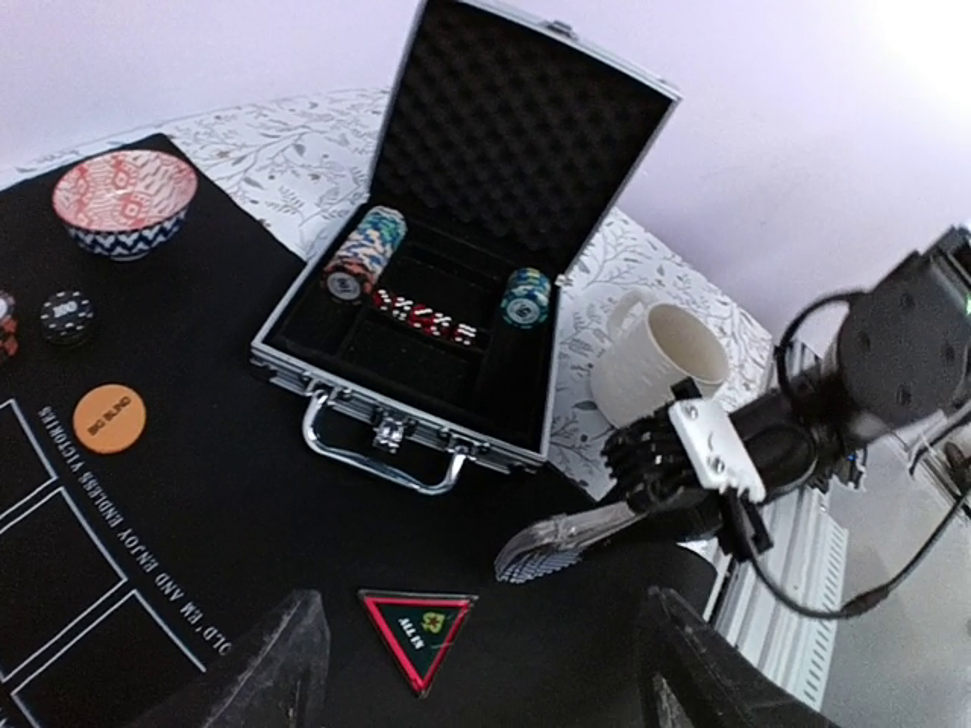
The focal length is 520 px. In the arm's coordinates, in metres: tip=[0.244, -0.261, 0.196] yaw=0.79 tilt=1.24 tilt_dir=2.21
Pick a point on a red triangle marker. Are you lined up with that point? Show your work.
Red triangle marker: at (419, 625)
Spot straight below the gripper: (345, 696)
Offset right in the picture ≈ 0.038 m
Offset up in the picture ≈ 0.046 m
Picture right, in the arm's axes = (cos(yaw), sin(yaw)) = (cos(0.79), sin(0.79)) = (0.704, 0.710)
Picture up, in the arm's axes = (-sin(yaw), cos(yaw)) = (-0.710, 0.704)
Move = offset right · picture right + offset up · picture up = 0.038 · (0.704, 0.710) + 0.046 · (-0.710, 0.704) = (-0.006, 0.059) m
New position = tip + move = (0.244, -0.261) + (-0.006, 0.059) = (0.238, -0.202) m
Distance to move = √((-0.006)² + 0.059²) = 0.059 m
Lined up (within 0.02 m)? 0.059 ≥ 0.02, so no
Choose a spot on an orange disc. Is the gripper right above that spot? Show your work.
Orange disc: at (109, 416)
Spot straight below the gripper: (345, 696)
Offset right in the picture ≈ -0.170 m
Offset up in the picture ≈ 0.127 m
Picture right, in the arm's axes = (cos(yaw), sin(yaw)) = (cos(0.79), sin(0.79)) = (0.704, 0.710)
Picture up, in the arm's axes = (-sin(yaw), cos(yaw)) = (-0.710, 0.704)
Move = offset right · picture right + offset up · picture up = -0.170 · (0.704, 0.710) + 0.127 · (-0.710, 0.704) = (-0.210, -0.031) m
New position = tip + move = (0.244, -0.261) + (-0.210, -0.031) = (0.034, -0.292) m
Distance to move = √((-0.210)² + (-0.031)²) = 0.212 m
Lined up (within 0.02 m)? 0.212 ≥ 0.02, so no
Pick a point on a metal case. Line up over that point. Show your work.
Metal case: at (480, 64)
Spot straight below the gripper: (345, 696)
Offset right in the picture ≈ -0.001 m
Offset up in the picture ≈ 0.378 m
Picture right, in the arm's axes = (cos(yaw), sin(yaw)) = (cos(0.79), sin(0.79)) = (0.704, 0.710)
Picture up, in the arm's axes = (-sin(yaw), cos(yaw)) = (-0.710, 0.704)
Move = offset right · picture right + offset up · picture up = -0.001 · (0.704, 0.710) + 0.378 · (-0.710, 0.704) = (-0.269, 0.265) m
New position = tip + move = (0.244, -0.261) + (-0.269, 0.265) = (-0.025, 0.004) m
Distance to move = √((-0.269)² + 0.265²) = 0.378 m
Already lined up (within 0.02 m)? 0.378 ≥ 0.02, so no
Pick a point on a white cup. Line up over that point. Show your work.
White cup: at (634, 367)
Spot straight below the gripper: (345, 696)
Offset right in the picture ≈ 0.181 m
Offset up in the picture ≈ 0.239 m
Picture right, in the arm's axes = (cos(yaw), sin(yaw)) = (cos(0.79), sin(0.79)) = (0.704, 0.710)
Picture up, in the arm's axes = (-sin(yaw), cos(yaw)) = (-0.710, 0.704)
Move = offset right · picture right + offset up · picture up = 0.181 · (0.704, 0.710) + 0.239 · (-0.710, 0.704) = (-0.042, 0.297) m
New position = tip + move = (0.244, -0.261) + (-0.042, 0.297) = (0.202, 0.036) m
Distance to move = √((-0.042)² + 0.297²) = 0.300 m
Already lined up (within 0.02 m)? 0.300 ≥ 0.02, so no
